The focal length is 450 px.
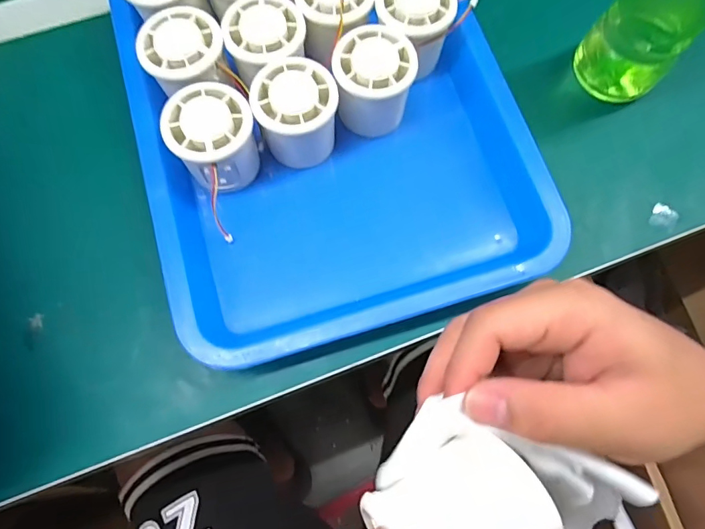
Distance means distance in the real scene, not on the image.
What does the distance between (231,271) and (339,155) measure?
125mm

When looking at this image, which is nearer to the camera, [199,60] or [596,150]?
[199,60]

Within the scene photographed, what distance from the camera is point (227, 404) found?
11.69 inches

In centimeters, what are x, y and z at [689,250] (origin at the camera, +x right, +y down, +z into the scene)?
(53.4, -2.2, 71.2)

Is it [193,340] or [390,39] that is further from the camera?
[390,39]

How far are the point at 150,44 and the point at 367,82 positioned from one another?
0.487 ft

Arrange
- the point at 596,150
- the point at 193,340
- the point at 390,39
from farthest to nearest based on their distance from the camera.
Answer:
the point at 596,150
the point at 390,39
the point at 193,340

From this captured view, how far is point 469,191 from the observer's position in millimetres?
339

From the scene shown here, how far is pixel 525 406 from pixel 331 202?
22.7 centimetres

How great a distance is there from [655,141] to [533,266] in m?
0.169

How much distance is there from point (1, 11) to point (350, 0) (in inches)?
12.65

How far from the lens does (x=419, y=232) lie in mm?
346

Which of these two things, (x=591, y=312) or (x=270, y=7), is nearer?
(x=591, y=312)

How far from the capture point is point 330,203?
354mm

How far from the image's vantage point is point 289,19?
1.025ft

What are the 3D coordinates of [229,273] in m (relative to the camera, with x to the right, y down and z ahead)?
(-0.088, 0.006, 0.320)

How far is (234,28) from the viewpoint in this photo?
308 mm

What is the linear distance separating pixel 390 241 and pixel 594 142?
7.05 inches

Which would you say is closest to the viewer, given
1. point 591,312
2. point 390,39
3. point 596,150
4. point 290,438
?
point 591,312

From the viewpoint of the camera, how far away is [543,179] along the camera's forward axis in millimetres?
304

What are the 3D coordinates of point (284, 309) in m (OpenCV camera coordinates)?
(-0.049, 0.033, 0.324)

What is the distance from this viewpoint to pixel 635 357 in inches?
6.67

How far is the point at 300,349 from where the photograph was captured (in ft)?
0.892
